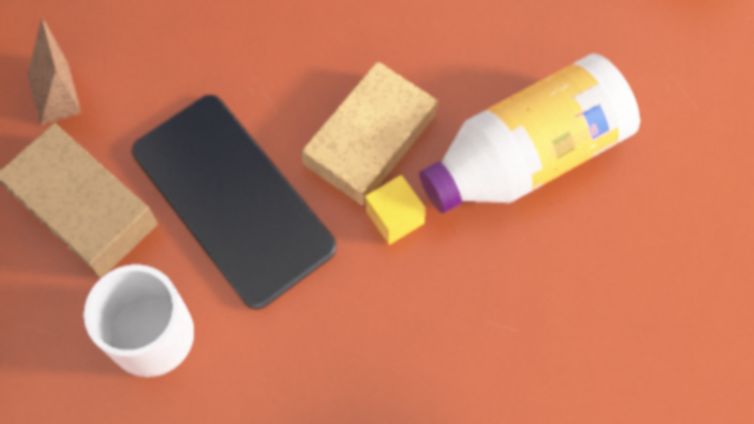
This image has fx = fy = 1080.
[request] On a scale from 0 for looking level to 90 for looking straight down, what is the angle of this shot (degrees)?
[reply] 69
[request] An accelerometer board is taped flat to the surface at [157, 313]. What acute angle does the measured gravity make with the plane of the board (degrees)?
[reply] 90
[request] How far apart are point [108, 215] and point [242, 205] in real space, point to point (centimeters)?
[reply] 8.2
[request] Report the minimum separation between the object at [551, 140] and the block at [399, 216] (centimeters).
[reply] 0.8
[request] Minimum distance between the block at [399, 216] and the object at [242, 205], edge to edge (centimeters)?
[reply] 2.7
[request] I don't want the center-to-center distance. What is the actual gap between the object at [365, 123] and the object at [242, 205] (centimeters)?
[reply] 1.6
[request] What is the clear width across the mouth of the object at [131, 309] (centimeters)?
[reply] 4.7
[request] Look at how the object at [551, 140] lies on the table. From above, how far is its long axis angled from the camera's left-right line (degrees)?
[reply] 30
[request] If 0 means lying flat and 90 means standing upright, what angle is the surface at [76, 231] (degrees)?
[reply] 0
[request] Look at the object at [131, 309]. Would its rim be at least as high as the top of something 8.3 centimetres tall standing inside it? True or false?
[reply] False.
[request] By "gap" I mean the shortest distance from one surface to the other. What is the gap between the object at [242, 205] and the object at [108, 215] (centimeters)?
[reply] 1.3
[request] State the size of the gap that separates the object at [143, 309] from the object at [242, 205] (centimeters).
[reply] 3.0
